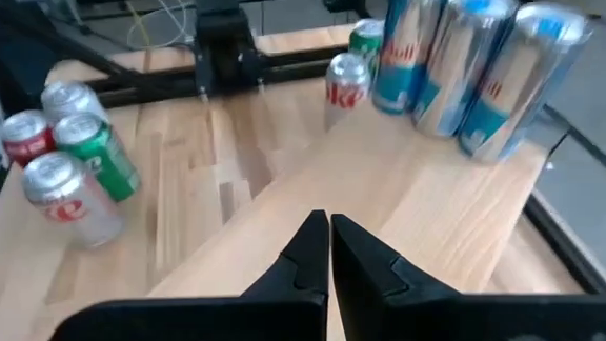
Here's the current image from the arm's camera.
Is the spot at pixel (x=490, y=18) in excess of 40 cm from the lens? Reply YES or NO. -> NO
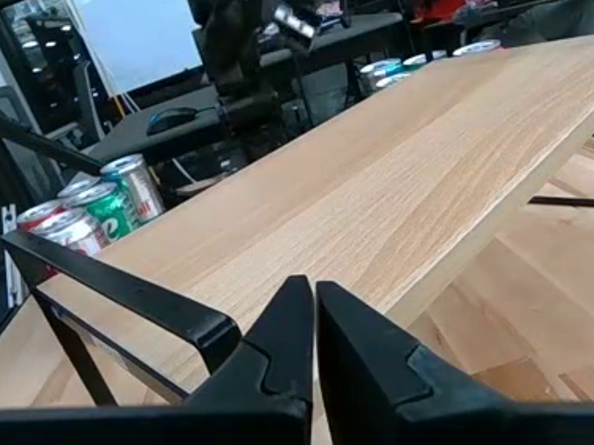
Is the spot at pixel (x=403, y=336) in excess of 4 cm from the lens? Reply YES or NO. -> YES
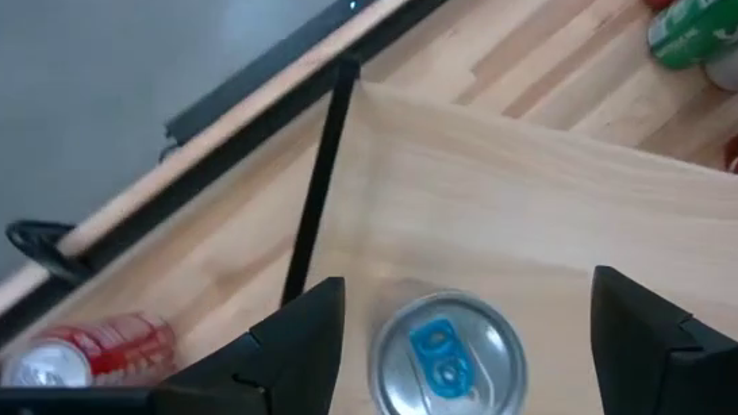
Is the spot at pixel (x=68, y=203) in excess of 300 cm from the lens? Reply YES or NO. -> NO
